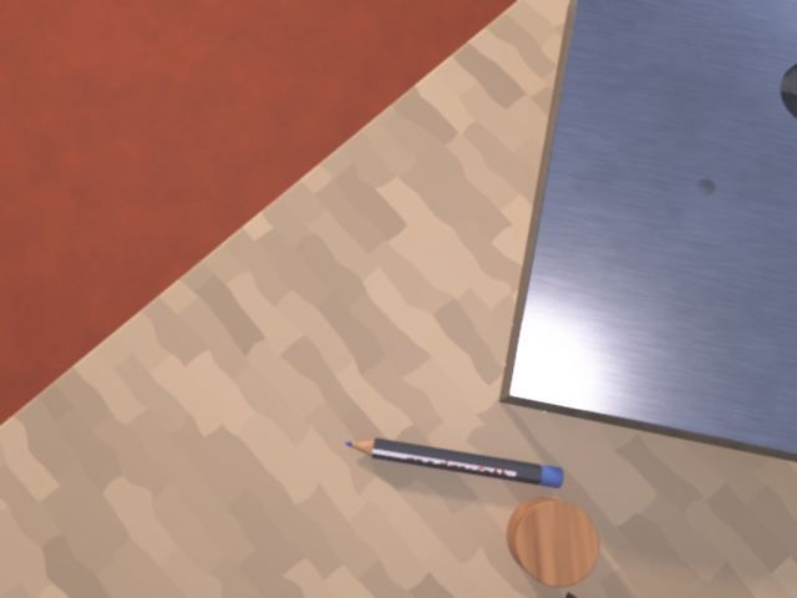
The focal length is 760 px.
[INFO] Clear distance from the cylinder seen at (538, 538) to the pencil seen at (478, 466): 0.4 cm
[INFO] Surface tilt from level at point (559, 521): 0 deg
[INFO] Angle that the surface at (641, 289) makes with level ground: 0 deg
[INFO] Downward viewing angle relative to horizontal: 78 deg
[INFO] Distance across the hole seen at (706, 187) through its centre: 0.8 cm
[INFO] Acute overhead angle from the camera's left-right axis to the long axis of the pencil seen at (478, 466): 9 deg
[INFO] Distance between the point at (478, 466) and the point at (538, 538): 4.1 cm
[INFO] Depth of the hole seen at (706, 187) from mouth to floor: 0.3 cm
